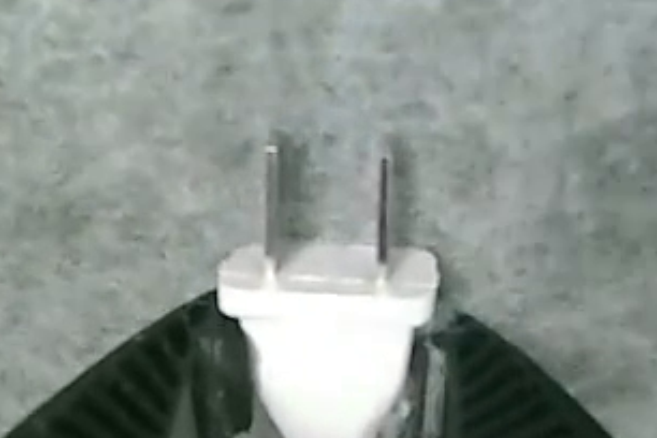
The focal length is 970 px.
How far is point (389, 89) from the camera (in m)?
0.11
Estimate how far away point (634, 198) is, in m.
0.11
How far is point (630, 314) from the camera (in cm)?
11.7
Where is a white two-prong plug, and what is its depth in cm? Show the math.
Pixel: (329, 312)
Edge pixels: (242, 324), (407, 370)
Apparent size = sqrt((407 - 242)^2 + (370 - 324)^2) = 171 px
Actual size: about 2.0 cm
Distance = focal length * actual size / apparent size = 970 * 2.0 / 171 = 11.3 cm
